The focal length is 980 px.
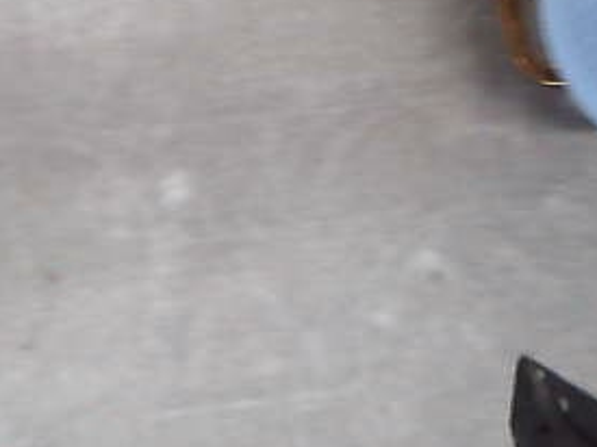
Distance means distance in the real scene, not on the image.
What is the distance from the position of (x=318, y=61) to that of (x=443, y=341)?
0.09 m

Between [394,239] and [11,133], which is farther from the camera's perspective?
[394,239]

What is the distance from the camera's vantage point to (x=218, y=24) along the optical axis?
0.29m

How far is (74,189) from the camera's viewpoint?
0.28 metres

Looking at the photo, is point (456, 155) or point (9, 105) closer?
point (9, 105)

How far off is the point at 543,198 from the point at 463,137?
0.03 metres

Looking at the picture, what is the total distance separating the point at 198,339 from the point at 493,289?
0.292 ft

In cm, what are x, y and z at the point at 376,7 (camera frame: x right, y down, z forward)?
(2.4, -6.7, 30.6)

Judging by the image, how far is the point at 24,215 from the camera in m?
0.28

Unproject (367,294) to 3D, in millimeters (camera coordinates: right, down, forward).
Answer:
(20, 20, 294)

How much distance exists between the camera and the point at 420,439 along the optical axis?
0.29 meters

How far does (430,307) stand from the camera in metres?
0.30

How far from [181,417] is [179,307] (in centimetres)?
3.1

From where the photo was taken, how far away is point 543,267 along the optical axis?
307mm

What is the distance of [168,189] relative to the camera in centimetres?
28.5

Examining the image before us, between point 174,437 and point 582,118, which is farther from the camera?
point 582,118

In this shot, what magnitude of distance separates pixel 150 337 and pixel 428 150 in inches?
3.96

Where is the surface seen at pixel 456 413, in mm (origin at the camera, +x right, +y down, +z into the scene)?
(45, 54, 295)

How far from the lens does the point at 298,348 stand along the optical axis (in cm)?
28.7

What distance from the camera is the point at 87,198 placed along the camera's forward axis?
11.02 inches

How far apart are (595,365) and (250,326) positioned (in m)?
0.10
